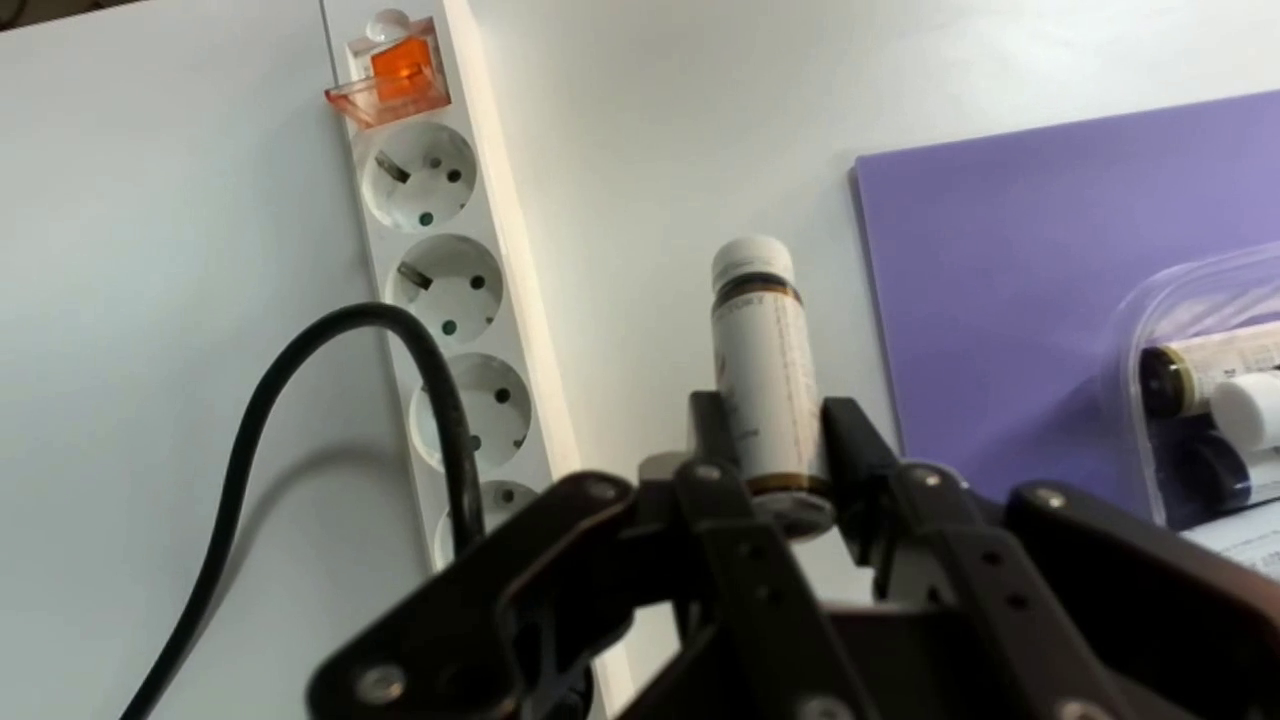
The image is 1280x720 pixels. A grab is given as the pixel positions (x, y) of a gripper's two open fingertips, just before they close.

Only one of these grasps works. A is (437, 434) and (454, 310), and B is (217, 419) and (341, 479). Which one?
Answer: B

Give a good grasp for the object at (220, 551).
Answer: [[357, 401], [527, 328]]

